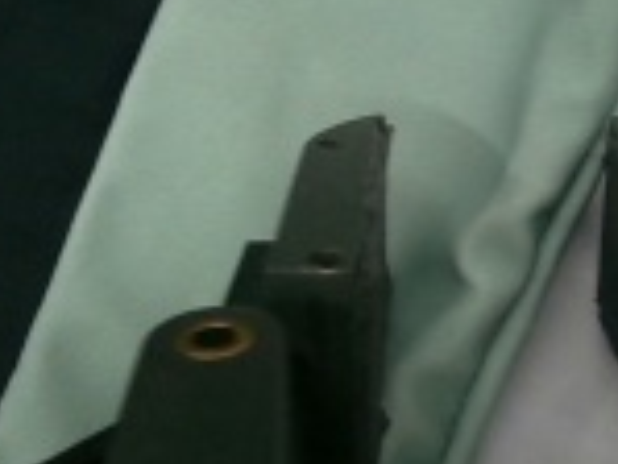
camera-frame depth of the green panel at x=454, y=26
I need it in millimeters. The depth is 125 mm.
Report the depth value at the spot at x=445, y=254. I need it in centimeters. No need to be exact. 11 cm.
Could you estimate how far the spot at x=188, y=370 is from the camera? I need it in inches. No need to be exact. Roughly 3 in.
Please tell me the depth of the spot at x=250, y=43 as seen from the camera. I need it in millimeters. 135 mm from the camera.
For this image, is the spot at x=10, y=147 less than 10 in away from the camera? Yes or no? yes
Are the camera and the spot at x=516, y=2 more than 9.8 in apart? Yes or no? no
